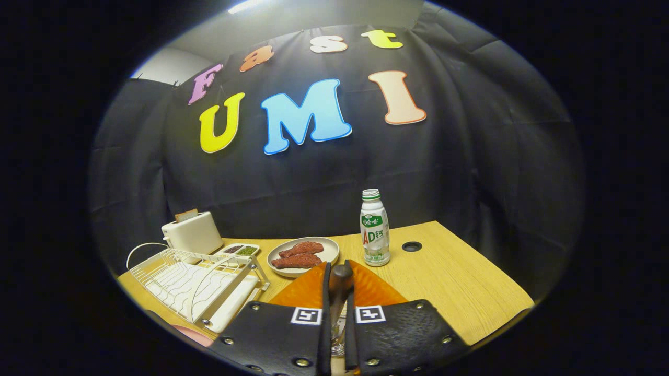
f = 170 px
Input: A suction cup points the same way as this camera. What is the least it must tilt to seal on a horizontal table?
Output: 83°
